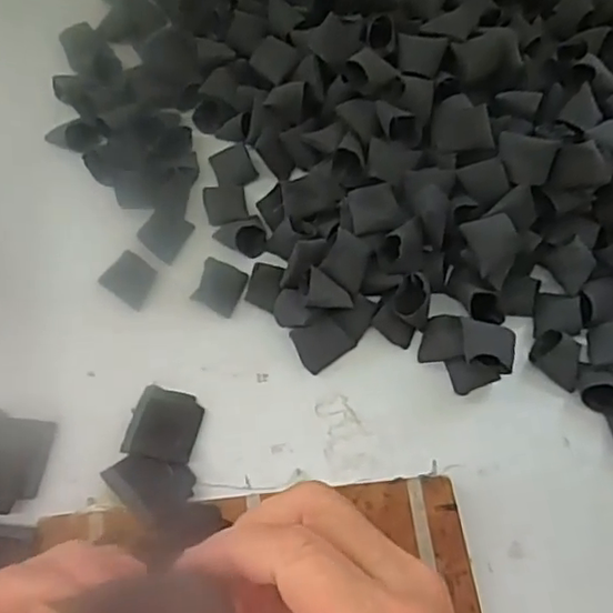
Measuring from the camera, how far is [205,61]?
60.8 centimetres

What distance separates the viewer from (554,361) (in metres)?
0.513

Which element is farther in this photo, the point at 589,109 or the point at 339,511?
the point at 589,109

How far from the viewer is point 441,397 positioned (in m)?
0.498

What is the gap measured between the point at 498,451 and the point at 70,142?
0.449 meters

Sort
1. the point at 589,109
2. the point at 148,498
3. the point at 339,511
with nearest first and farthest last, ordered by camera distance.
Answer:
the point at 339,511 < the point at 148,498 < the point at 589,109

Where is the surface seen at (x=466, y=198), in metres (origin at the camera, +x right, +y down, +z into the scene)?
(0.129, -0.087, 0.534)

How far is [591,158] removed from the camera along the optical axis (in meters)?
0.516

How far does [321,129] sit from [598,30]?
276 mm

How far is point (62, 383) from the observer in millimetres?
481

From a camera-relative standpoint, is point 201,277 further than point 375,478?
Yes

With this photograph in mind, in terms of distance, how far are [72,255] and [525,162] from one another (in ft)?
1.222

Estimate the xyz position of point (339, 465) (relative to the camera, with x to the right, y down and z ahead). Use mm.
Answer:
(23, 112, 466)

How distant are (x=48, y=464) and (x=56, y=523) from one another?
0.043 metres

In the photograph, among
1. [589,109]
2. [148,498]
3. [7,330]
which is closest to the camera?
[148,498]

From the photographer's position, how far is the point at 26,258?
54.3cm

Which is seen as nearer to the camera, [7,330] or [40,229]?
[7,330]

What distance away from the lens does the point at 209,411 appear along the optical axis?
18.86 inches

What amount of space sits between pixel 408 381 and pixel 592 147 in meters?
0.229

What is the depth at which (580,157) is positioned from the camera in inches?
20.43

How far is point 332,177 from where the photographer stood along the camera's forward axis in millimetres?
551

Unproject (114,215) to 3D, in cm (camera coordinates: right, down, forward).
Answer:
(-16.5, -7.8, 56.5)

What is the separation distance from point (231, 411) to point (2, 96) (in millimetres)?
387
